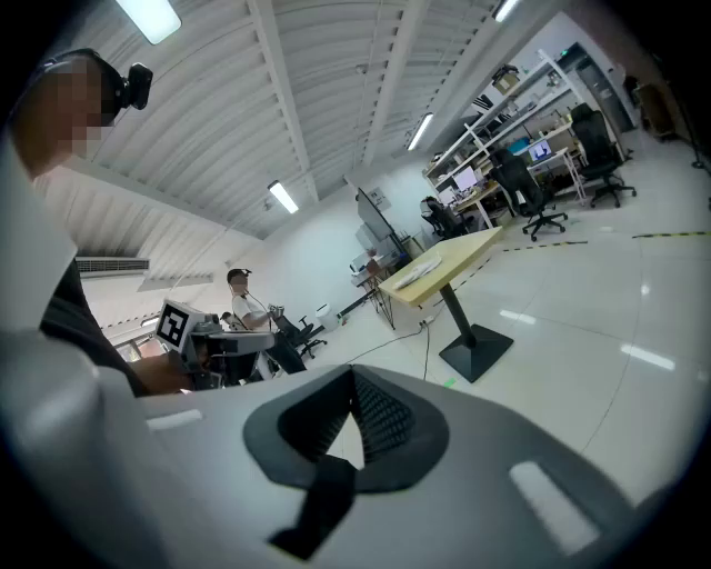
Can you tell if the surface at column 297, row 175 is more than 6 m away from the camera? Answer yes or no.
no
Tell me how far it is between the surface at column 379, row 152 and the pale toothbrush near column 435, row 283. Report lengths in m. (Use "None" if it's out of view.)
None
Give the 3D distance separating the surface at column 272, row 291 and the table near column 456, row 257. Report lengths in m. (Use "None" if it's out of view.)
3.98
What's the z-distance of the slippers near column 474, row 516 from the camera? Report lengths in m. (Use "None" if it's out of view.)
None
